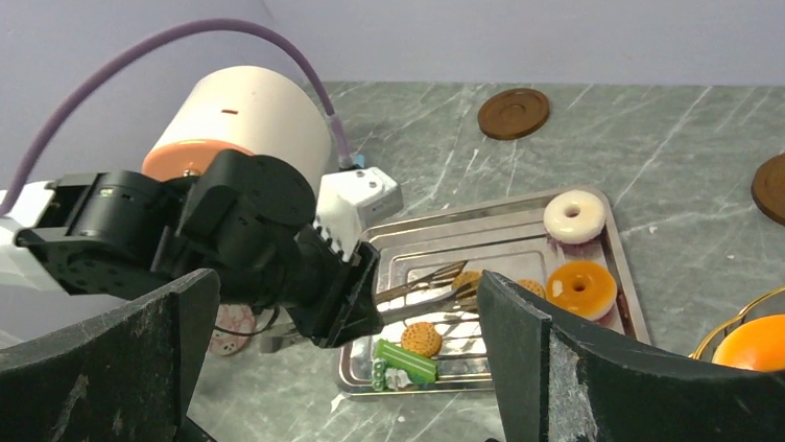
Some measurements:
Query: Which direction in the camera image, right or left, would you advise sending the gripper so it ends up farther from the orange doughnut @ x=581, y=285?
Result: Left
Query: Knock the orange doughnut into the dotted orange biscuit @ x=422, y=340: which way does the dotted orange biscuit go on camera, left or right?
Result: Left
